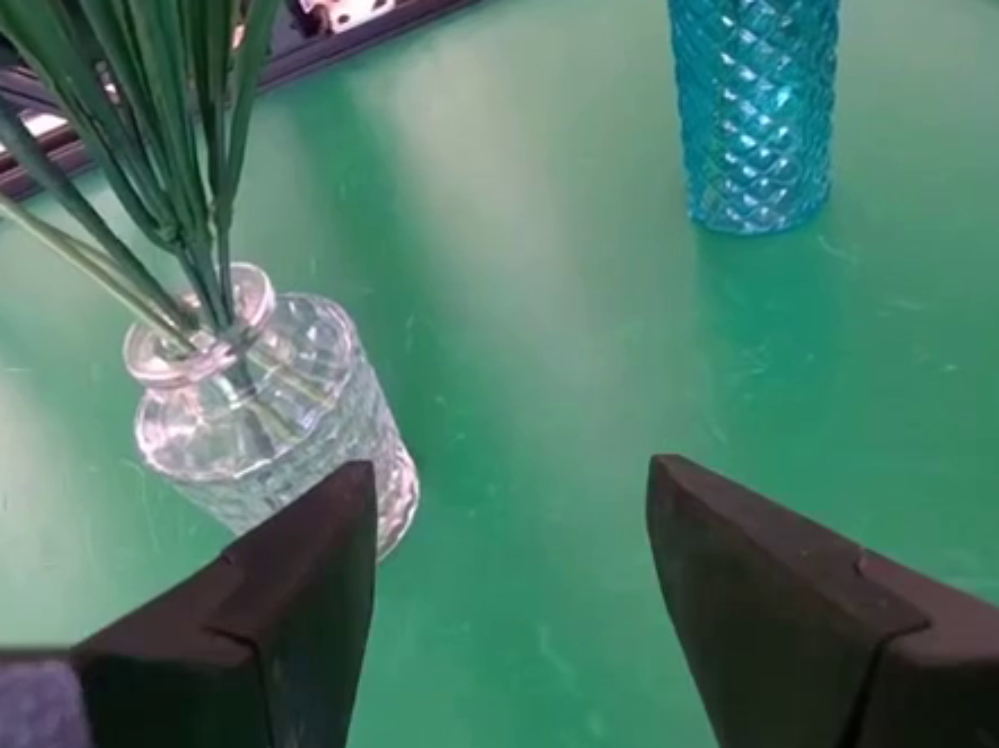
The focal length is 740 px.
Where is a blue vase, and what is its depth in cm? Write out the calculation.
Pixel: (753, 14)
Edge pixels: (679, 101), (832, 101)
Apparent size = 832 - 679 = 153 px
Real size ≈ 5.1 cm
Distance = focal length × real size / apparent size = 740 × 5.1 / 153 = 24.7 cm
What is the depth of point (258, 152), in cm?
48.4
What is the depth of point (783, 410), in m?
0.23
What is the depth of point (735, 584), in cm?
8.0
